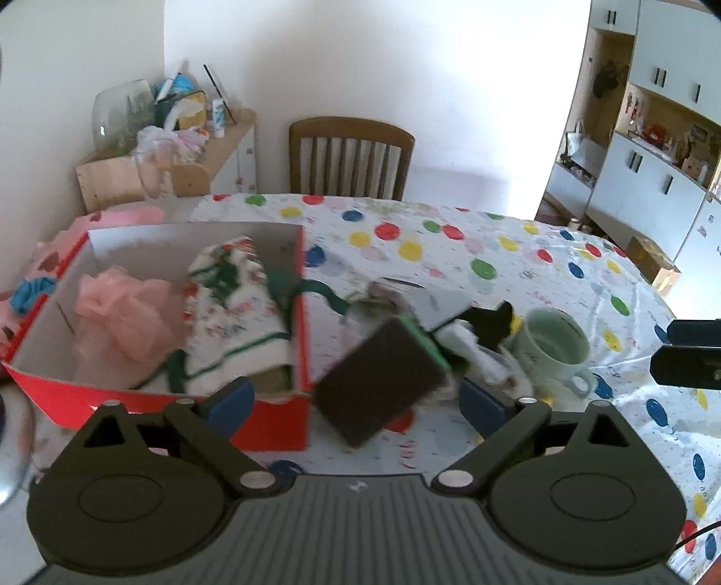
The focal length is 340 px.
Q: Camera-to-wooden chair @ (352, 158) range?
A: around 118.6 cm
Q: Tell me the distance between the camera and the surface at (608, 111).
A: around 197.7 cm
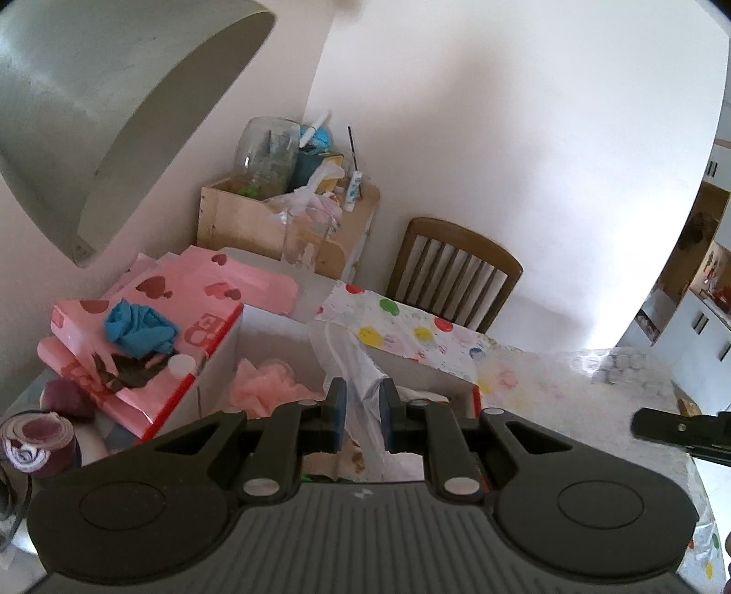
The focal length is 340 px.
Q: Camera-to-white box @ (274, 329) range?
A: around 36.3 cm
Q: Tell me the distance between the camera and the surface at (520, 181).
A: around 107.5 cm
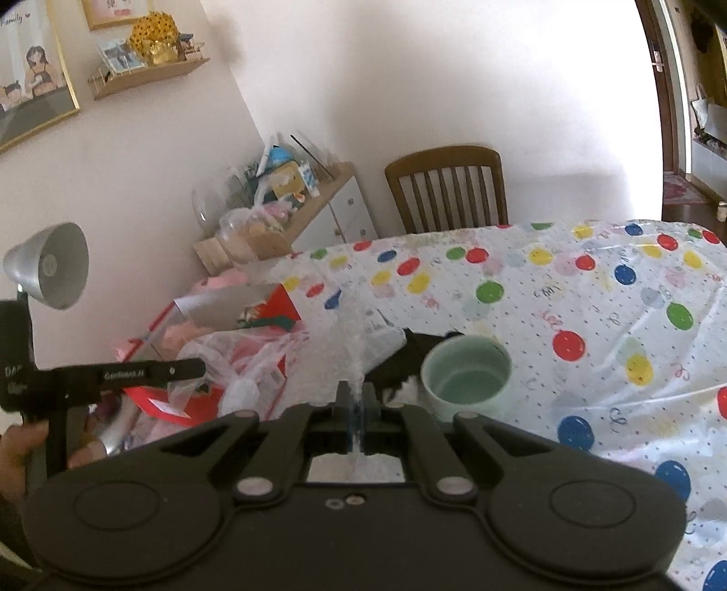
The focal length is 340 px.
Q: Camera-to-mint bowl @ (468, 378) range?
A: around 34.4 cm
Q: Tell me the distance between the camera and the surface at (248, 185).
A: around 102.7 cm
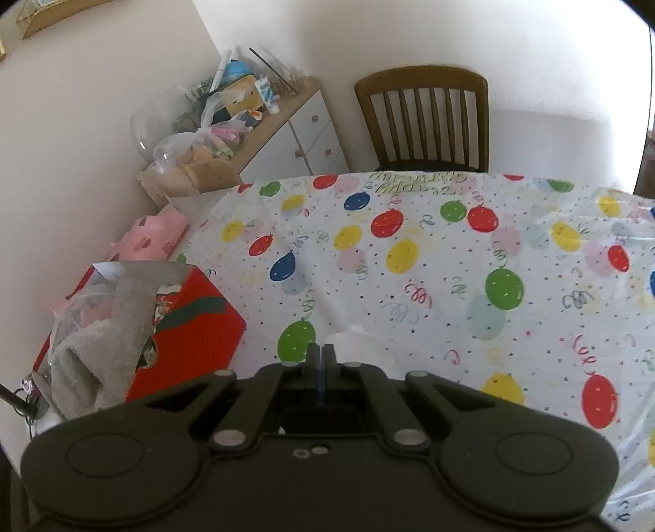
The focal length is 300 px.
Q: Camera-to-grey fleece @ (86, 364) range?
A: around 22.5 cm
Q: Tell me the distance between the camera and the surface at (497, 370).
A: around 22.8 cm
